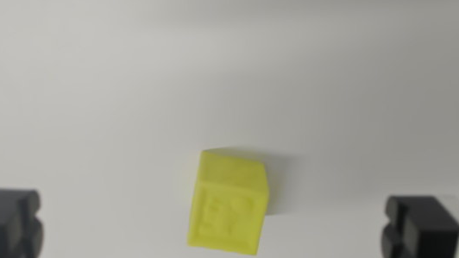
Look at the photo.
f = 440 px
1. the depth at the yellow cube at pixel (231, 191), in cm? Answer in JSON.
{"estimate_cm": 32.3}
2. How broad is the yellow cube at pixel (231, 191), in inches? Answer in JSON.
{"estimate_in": 2.2}
